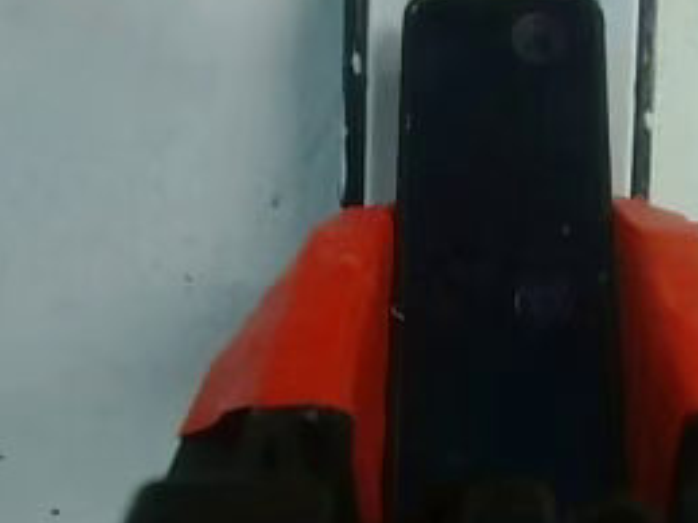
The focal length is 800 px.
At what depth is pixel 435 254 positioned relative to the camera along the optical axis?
10.6 cm

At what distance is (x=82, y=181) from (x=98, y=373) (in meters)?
0.034

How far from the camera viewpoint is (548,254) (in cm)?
10.4

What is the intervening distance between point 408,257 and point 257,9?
6.4 centimetres

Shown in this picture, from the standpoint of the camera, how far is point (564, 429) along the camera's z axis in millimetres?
98

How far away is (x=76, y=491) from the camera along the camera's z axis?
0.153m

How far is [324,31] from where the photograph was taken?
14.7 cm

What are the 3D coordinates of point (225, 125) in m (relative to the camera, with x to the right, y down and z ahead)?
(-0.021, -0.024, 0.149)

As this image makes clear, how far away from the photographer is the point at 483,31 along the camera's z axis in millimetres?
112

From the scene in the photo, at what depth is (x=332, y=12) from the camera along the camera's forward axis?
0.483 ft

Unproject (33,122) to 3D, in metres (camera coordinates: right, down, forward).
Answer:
(-0.053, -0.024, 0.151)

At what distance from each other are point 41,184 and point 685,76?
0.117 metres

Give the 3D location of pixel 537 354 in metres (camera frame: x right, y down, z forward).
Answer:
(0.024, 0.012, 0.101)

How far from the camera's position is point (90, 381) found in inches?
6.00

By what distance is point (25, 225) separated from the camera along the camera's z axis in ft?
0.499

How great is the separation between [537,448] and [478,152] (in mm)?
40
